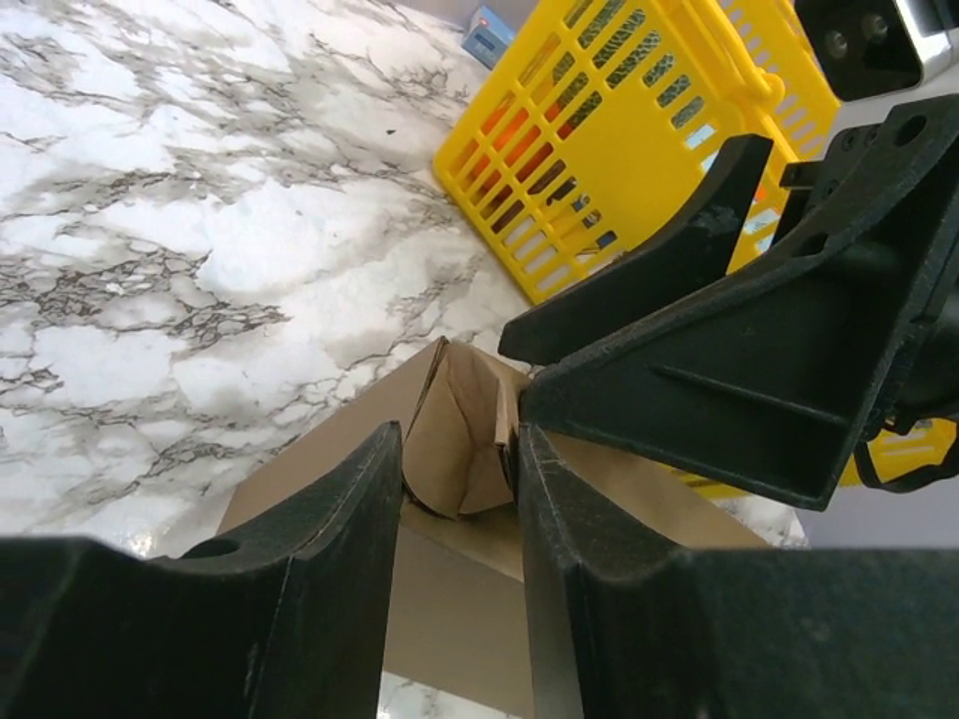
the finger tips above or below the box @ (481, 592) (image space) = above
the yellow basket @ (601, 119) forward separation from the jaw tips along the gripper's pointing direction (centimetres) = 28.9
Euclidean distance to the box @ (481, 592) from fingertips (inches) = 2.1
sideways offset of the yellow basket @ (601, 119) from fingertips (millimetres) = right: 84
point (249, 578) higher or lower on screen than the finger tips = lower
